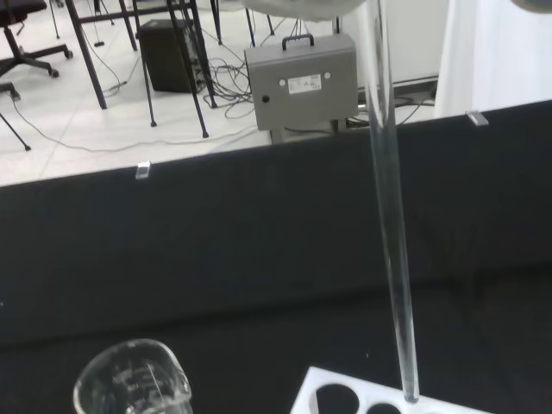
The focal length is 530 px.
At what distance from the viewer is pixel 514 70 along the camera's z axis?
1.308 meters

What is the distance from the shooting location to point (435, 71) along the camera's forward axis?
2527 millimetres

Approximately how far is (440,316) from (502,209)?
0.608ft

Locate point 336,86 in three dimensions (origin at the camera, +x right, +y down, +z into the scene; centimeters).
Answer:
(24.2, -50.5, 219.6)

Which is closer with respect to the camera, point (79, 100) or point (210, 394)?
point (210, 394)

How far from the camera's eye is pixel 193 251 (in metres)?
0.606

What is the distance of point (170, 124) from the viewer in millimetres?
2662

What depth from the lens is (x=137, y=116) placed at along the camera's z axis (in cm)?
279.2

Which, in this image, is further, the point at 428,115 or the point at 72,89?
the point at 72,89

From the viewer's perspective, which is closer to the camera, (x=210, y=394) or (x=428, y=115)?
(x=210, y=394)

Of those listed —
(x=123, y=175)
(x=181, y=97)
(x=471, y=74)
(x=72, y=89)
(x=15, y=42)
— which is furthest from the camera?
(x=15, y=42)

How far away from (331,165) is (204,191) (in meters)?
0.178

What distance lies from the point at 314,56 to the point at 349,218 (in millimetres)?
1624

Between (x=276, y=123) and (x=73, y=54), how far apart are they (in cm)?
229.7

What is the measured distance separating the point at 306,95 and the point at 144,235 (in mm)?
1662

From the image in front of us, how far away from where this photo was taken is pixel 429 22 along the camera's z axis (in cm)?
239.8

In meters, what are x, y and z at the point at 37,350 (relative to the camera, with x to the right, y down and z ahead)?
(-0.231, 0.137, 0.510)

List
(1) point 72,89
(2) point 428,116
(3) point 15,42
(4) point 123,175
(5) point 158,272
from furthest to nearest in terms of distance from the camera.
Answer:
1. (3) point 15,42
2. (1) point 72,89
3. (2) point 428,116
4. (4) point 123,175
5. (5) point 158,272

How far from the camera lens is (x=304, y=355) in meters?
0.464

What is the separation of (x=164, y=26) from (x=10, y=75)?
4.952 feet

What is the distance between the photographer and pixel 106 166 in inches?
93.18

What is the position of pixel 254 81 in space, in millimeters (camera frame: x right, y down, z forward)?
(-97, -516, 2149)

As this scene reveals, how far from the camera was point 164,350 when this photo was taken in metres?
0.360
